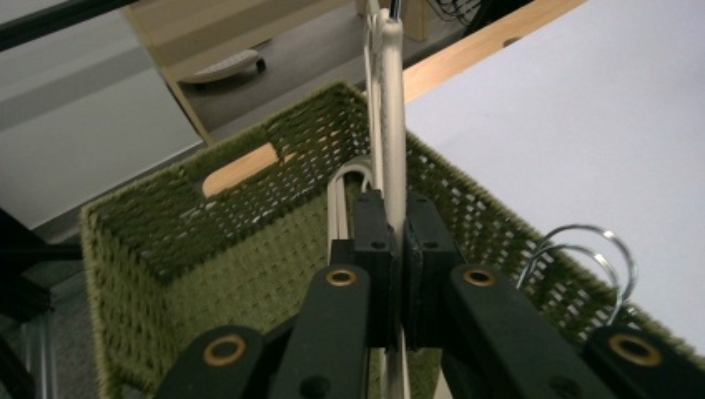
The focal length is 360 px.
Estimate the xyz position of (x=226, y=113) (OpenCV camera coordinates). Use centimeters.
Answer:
(-59.1, -40.3, 168.9)

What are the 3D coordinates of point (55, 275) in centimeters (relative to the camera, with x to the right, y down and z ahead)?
(-105.8, 26.9, 127.2)

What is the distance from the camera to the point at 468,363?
0.07m

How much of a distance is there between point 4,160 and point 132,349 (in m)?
1.29

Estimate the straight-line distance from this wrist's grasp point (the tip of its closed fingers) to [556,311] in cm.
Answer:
18.6

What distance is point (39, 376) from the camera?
40.74 inches

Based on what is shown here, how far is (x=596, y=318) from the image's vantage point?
206 mm

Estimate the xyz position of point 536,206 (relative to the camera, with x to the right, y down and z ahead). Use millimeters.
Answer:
(185, 7, 363)

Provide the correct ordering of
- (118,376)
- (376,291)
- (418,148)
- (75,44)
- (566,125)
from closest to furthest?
1. (376,291)
2. (118,376)
3. (418,148)
4. (566,125)
5. (75,44)

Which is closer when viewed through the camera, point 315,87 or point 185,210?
point 185,210

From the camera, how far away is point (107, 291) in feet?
0.82

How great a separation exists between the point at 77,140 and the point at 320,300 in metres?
1.47

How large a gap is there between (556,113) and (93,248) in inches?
19.74

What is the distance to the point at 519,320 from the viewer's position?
6.1 cm

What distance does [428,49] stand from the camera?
1.77 meters

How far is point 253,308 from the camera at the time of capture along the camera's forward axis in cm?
34.0

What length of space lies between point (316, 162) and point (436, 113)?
189 mm

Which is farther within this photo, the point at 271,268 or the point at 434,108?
the point at 434,108

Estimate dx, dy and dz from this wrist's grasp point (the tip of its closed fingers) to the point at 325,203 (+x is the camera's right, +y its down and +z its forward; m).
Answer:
(-0.041, -0.003, 0.292)

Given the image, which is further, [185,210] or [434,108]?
[434,108]

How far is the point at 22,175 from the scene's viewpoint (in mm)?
1154

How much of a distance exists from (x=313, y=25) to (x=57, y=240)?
66.07 inches

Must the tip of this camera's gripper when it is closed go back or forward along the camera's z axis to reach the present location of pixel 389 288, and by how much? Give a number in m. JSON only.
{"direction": "back", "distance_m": 0.032}

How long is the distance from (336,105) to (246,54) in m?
1.66

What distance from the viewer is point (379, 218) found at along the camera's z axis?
0.306 ft

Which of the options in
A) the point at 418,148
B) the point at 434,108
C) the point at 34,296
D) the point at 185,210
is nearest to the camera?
the point at 418,148

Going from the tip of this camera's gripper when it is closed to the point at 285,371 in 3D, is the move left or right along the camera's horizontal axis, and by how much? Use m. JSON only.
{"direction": "left", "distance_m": 0.019}
